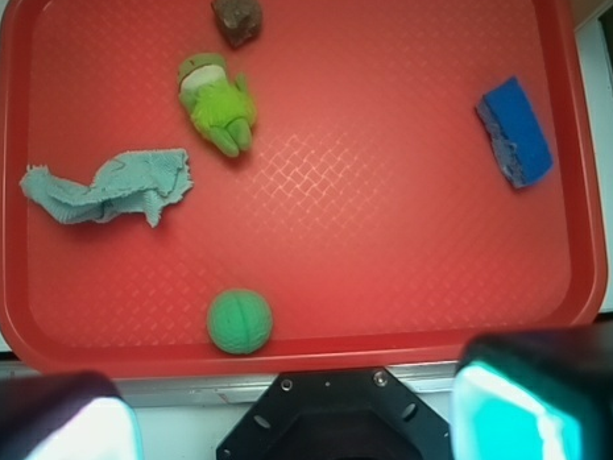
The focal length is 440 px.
Tell me how far into the scene the surface at x=185, y=156 sits, measured from the camera. (Unit: centimetres) Roughly 29.3 cm from the viewpoint.
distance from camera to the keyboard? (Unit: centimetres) I don't see the keyboard anywhere in the frame.
